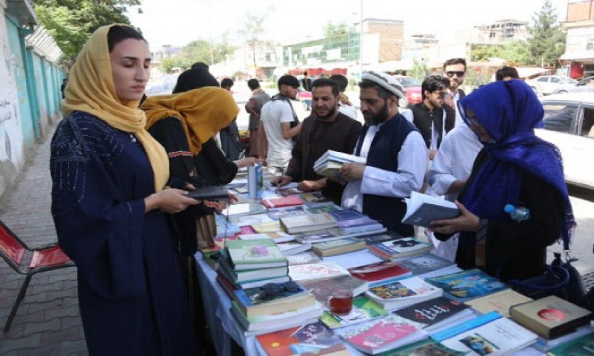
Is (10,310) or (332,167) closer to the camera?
(332,167)

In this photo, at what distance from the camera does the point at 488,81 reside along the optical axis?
2942 cm

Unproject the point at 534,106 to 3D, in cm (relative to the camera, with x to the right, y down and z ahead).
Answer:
(102, -31, 187)

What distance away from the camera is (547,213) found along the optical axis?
1742mm

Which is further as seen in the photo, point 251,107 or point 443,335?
point 251,107

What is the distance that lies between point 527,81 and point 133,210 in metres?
30.0

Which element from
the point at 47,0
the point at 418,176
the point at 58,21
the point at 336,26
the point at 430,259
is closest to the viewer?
the point at 430,259

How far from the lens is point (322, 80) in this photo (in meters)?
3.63

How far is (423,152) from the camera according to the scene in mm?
2592

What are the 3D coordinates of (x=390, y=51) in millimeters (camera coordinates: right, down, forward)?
(14184, -19132, 65188)

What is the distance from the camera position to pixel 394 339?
1372 millimetres

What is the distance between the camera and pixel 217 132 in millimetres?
2357

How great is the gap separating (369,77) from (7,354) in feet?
9.82

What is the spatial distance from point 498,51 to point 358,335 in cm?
5305

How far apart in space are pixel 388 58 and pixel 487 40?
17.2 m

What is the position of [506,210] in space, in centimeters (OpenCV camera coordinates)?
(88, 14, 181)

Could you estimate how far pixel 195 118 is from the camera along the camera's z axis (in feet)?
7.30

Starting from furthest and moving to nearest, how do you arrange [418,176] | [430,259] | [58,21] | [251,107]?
[58,21], [251,107], [418,176], [430,259]

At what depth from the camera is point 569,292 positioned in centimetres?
171

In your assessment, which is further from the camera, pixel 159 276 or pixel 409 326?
pixel 159 276

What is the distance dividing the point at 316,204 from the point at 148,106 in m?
1.33

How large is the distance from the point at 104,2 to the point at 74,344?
21542mm

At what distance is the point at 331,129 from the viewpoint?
11.4ft
